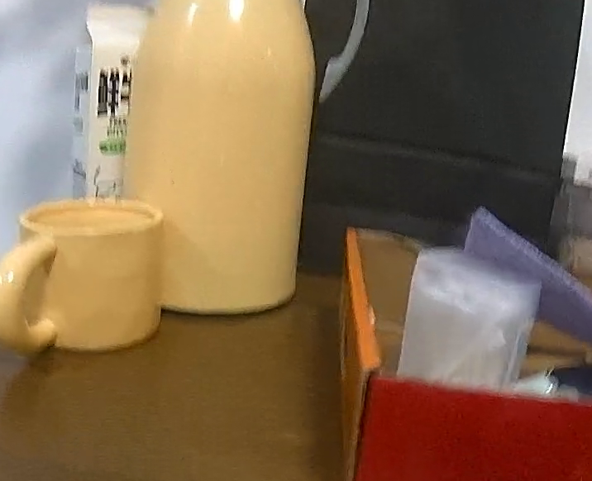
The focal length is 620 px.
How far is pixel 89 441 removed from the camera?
26.7cm

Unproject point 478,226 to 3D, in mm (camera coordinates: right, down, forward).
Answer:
(91, -9, 303)

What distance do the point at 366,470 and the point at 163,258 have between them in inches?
10.16

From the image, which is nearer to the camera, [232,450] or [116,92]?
[232,450]

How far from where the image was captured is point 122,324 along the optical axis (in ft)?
1.217

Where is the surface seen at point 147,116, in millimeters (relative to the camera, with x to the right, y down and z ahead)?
(-103, -90, 421)

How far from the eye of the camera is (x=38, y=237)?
1.120 feet

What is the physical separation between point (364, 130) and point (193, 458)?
1.211 ft

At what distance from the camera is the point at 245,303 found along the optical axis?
0.441 meters

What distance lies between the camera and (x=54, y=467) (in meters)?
0.245

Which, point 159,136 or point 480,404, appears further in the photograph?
point 159,136

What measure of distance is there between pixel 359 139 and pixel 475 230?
0.268 meters

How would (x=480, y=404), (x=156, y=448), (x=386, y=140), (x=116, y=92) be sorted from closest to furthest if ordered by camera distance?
(x=480, y=404) < (x=156, y=448) < (x=116, y=92) < (x=386, y=140)

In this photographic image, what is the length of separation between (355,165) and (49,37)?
40.7cm

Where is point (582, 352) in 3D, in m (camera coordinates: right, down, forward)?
(0.216, 0.078, 0.425)

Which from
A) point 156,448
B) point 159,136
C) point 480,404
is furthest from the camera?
point 159,136

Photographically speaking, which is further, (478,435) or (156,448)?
(156,448)

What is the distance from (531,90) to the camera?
52.4 centimetres

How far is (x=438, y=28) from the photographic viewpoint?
533 millimetres

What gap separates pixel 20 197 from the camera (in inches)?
28.24

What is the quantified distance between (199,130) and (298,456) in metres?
0.233

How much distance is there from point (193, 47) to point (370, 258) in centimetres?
18.9

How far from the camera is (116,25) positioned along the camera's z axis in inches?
19.57
